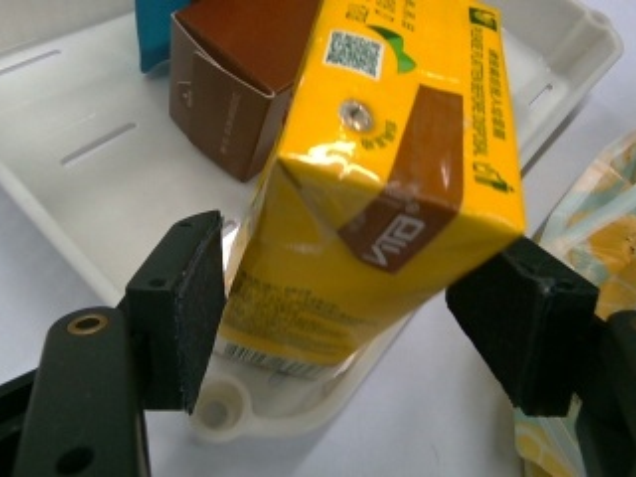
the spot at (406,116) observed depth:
6.2 cm
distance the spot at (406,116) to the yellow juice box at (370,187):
1.1 cm
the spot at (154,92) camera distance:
19.6 cm
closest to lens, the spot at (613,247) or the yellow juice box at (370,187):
the yellow juice box at (370,187)
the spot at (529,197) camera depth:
23.6 cm
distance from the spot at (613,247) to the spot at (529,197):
6.7 cm
